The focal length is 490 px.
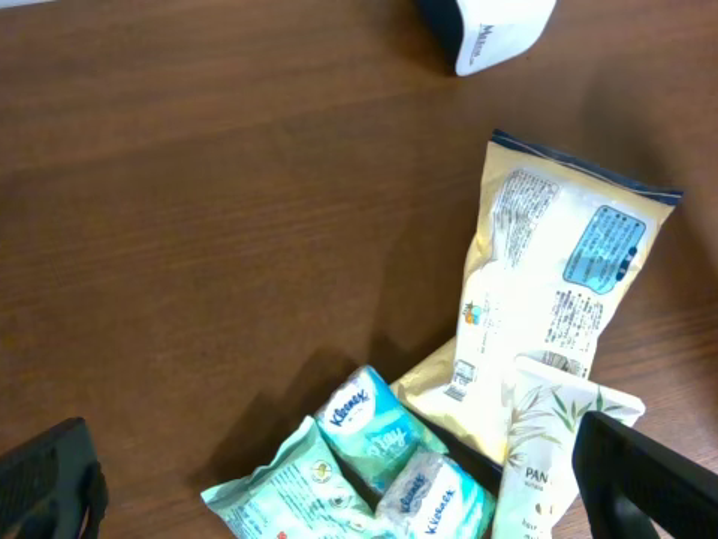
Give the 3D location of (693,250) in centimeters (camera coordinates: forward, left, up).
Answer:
(40.9, -27.5, 1.5)

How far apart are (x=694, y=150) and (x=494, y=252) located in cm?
25.1

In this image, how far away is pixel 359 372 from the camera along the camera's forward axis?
310 millimetres

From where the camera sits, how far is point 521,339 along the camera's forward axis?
1.096 feet

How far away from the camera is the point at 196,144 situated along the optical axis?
0.377m

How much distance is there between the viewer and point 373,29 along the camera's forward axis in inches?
16.81

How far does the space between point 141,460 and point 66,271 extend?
5.62 inches

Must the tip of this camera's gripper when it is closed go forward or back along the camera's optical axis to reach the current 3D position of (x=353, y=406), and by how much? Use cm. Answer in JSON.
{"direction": "forward", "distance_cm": 20.9}

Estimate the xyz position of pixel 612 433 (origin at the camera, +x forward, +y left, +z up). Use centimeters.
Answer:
(8.5, -4.4, -2.8)

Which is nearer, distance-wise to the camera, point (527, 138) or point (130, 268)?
point (130, 268)

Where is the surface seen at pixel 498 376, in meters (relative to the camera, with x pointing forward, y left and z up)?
(0.318, -0.090, -0.069)

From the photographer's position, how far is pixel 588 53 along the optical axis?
17.77 inches

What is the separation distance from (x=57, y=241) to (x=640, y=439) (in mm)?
375

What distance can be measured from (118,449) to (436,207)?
287 mm

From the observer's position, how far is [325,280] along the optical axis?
0.361m

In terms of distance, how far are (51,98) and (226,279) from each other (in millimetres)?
205

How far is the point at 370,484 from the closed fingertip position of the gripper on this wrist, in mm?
230

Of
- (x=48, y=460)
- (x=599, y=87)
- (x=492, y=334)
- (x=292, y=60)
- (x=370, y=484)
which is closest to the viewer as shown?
(x=48, y=460)

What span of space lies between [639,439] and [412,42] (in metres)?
0.416

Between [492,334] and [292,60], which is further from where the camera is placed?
[292,60]

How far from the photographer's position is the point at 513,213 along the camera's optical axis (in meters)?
0.338

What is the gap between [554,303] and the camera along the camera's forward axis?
340 mm

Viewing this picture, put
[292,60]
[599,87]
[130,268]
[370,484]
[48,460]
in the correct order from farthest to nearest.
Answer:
[599,87] → [292,60] → [130,268] → [370,484] → [48,460]

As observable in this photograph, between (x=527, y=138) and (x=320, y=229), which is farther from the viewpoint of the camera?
(x=527, y=138)

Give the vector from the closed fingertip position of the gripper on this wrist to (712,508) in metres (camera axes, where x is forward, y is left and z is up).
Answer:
(-0.032, -0.050, 0.003)

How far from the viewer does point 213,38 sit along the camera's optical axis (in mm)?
404

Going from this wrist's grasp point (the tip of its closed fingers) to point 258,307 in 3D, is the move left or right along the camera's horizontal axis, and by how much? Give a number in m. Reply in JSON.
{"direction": "left", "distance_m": 0.068}
